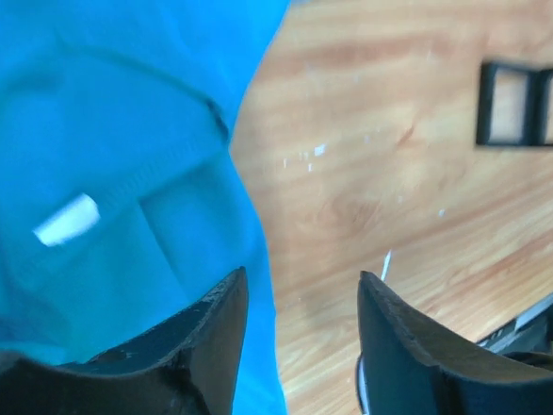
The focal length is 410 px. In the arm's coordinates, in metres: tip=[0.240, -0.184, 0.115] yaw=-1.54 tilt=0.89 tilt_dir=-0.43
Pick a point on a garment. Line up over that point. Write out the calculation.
Garment: at (73, 96)
Where the gripper would land: (221, 242)
Error right in the picture ≈ -0.071 m
Error up in the picture ≈ 0.070 m
Picture right, in the arm's axes = (cos(yaw), sin(yaw)) = (cos(-1.54), sin(-1.54)) = (0.031, -1.000)
Picture up, in the arm's axes = (-sin(yaw), cos(yaw)) = (1.000, 0.031)
Move = error right · picture right + error up · picture up = -0.071 · (0.031, -1.000) + 0.070 · (1.000, 0.031) = (0.068, 0.073) m
New position = tip + move = (0.240, -0.184) + (0.068, 0.073) = (0.308, -0.111) m
Distance to move = √(0.068² + 0.073²) = 0.100 m
Lined up already (within 0.02 m)? 0.100 ≥ 0.02, so no
